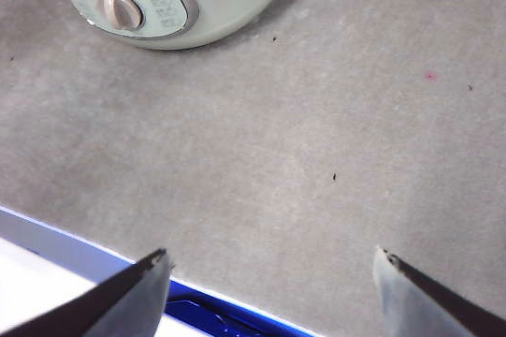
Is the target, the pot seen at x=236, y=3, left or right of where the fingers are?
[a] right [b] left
[b] left
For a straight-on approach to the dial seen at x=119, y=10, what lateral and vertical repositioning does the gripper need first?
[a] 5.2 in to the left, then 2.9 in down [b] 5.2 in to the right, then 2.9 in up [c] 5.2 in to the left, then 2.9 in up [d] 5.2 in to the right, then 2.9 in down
[c] 5.2 in to the left, then 2.9 in up
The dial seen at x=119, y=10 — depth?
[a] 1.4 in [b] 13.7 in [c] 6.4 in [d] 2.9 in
[b] 13.7 in
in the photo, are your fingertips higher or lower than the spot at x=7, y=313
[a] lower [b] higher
[b] higher
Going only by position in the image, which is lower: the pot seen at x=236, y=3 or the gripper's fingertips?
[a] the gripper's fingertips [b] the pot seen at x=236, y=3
[a] the gripper's fingertips
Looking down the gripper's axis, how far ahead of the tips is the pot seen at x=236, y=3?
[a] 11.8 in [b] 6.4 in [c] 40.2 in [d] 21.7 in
[a] 11.8 in
